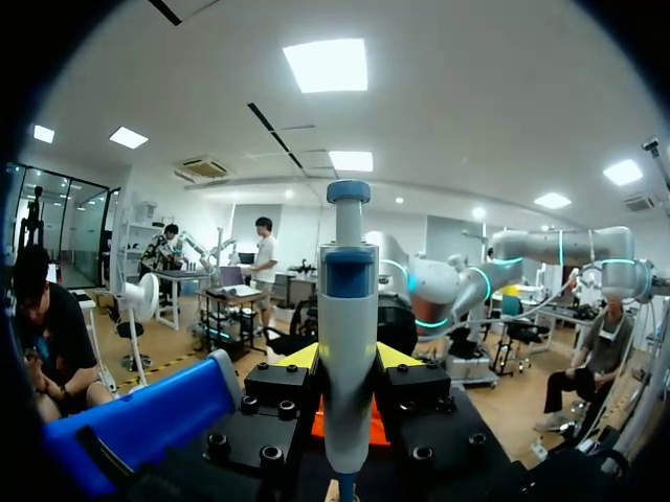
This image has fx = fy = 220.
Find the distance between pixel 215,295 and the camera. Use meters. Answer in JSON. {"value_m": 1.70}
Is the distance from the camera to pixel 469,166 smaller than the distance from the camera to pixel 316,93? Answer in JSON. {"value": false}
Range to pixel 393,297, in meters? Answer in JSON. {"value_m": 0.30}
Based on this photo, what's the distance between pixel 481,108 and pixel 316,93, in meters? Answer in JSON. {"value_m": 1.50}
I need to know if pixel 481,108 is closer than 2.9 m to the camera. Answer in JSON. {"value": true}
